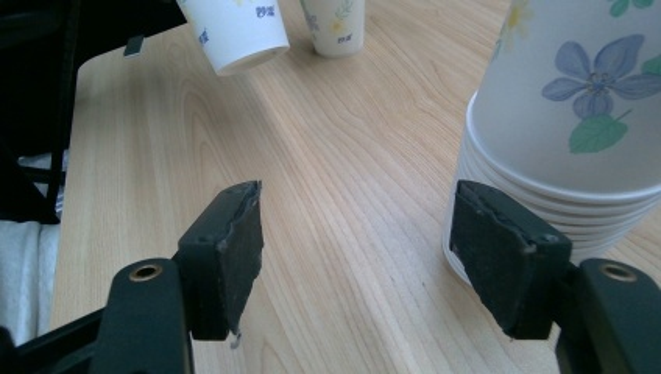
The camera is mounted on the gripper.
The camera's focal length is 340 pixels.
Prompt: Judging by depth only, is the point at 89,226 nearer to the viewer than the point at 97,139?
Response: yes

Prompt: Tell me how far into the scene the point at 547,295 sits, measured from the camera. Tell me briefly.
Response: I'd say 69 mm.

Prompt: Estimate the camera's range to the point at 507,279. Tell me briefly.
Response: Approximately 74 mm.

Prompt: which is deeper the point at 72,261 or the point at 615,225
Tell me briefly.
Response: Looks like the point at 72,261.

Prompt: Estimate the true distance between the point at 97,139 and the point at 89,226. Tell me briefly.
Response: I'd say 112 mm.

Prompt: How far is the point at 89,97 from where the picture was taken? Tell me briefly.
Response: It's 381 mm away.

